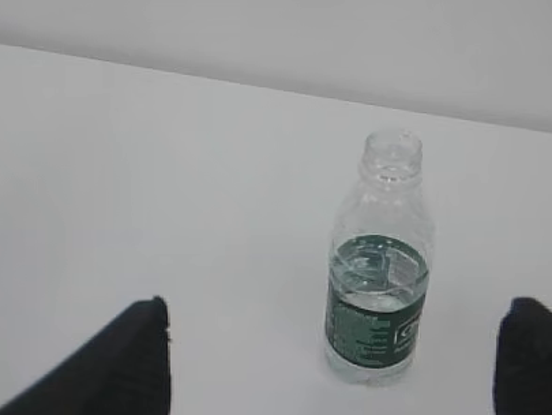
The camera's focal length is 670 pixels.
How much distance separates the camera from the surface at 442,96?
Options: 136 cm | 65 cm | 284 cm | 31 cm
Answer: 65 cm
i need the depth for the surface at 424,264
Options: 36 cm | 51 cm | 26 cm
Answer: 36 cm
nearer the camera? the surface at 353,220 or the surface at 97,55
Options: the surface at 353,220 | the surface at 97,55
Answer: the surface at 353,220
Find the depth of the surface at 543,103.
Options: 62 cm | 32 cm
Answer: 62 cm
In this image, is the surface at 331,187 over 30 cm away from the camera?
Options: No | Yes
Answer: Yes
